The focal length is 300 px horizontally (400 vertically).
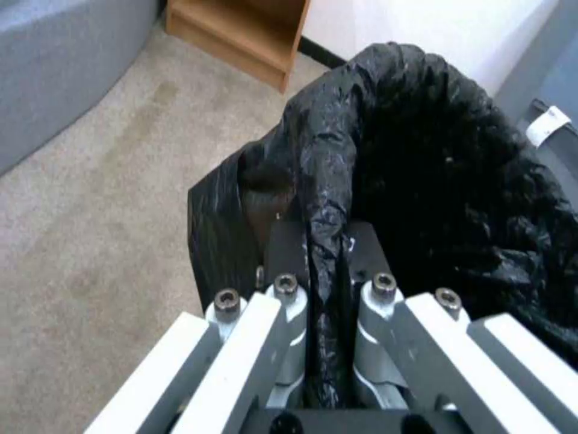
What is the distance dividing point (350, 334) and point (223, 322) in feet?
0.119

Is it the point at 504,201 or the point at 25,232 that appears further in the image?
the point at 25,232

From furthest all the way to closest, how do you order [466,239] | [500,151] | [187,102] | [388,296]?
[187,102] → [466,239] → [500,151] → [388,296]

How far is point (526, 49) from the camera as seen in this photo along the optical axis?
1106mm

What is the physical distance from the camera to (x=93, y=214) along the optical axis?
50.9cm

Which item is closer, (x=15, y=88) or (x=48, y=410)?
(x=48, y=410)

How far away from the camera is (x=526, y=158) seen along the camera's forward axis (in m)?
0.190

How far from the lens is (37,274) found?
1.404 feet

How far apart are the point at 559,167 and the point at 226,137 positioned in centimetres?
92.6

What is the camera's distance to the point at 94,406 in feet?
1.220

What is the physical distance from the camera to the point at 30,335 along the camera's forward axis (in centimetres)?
38.7

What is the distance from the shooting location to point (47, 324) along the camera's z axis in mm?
401

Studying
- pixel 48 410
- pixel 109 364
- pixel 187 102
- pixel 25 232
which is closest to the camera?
pixel 48 410

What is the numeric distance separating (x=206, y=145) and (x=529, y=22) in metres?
1.207

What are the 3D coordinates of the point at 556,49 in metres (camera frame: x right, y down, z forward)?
(0.903, -0.425, 0.987)

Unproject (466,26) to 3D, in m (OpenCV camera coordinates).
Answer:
(0.670, -0.541, 1.099)

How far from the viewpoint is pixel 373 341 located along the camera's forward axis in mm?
76

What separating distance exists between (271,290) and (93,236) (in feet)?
1.707

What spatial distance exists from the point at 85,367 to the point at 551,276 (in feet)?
1.651

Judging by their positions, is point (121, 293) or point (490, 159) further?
point (121, 293)

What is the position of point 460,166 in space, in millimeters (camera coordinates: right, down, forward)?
(118, -27, 201)

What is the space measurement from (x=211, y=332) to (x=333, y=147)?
0.065 metres

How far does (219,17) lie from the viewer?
3.128 ft
